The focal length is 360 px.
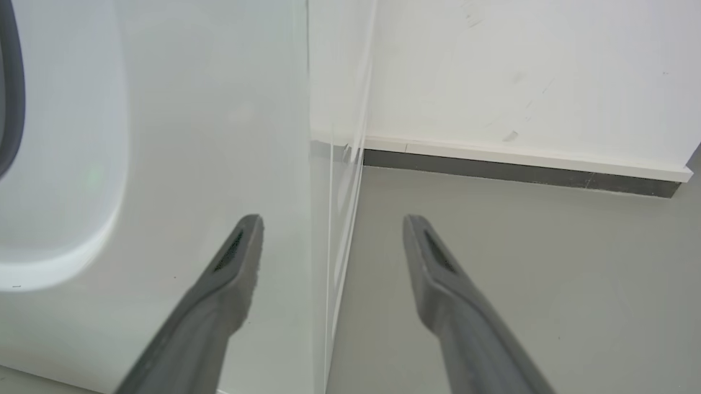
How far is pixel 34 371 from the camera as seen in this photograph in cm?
38.5

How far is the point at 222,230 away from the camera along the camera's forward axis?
175 millimetres

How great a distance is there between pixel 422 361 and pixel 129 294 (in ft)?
1.267

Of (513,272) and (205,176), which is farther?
(513,272)

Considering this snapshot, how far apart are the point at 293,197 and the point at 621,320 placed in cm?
61.1

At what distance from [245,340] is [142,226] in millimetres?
114

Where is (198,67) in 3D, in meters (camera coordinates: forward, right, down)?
(0.124, -0.054, -0.046)

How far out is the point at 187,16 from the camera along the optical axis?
113 millimetres

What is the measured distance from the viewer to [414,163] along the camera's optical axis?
83.5 centimetres

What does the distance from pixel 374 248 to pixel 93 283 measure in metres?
0.473

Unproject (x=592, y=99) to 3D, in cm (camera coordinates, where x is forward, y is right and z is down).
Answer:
(69.2, 45.7, -18.5)

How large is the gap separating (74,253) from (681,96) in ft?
3.087

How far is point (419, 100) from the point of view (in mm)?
748

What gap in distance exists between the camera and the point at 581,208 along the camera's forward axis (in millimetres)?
753

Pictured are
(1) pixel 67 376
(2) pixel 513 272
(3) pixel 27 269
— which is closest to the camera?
(3) pixel 27 269

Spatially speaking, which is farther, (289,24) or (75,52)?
(75,52)

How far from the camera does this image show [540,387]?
0.063 meters

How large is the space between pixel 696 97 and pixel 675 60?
3.69 inches

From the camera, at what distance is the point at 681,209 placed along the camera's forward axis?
2.510ft

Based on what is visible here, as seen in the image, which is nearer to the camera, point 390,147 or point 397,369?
point 397,369

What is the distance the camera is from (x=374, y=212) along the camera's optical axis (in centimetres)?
72.2

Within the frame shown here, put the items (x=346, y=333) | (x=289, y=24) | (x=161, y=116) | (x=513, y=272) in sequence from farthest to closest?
1. (x=513, y=272)
2. (x=346, y=333)
3. (x=161, y=116)
4. (x=289, y=24)

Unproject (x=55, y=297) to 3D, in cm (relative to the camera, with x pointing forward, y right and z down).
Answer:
(24.8, -22.3, 7.6)
